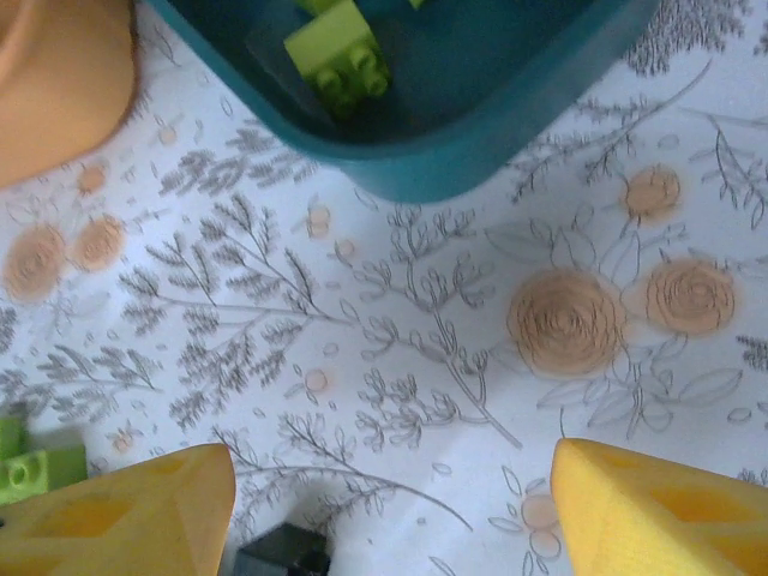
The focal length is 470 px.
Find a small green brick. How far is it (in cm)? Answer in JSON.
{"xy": [334, 53], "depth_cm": 17.5}
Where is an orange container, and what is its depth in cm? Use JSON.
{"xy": [67, 75], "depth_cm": 20.3}
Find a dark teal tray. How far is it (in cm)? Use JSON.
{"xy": [486, 71], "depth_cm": 19.1}
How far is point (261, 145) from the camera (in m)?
0.218
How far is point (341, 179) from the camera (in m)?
0.203
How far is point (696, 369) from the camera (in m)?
0.153
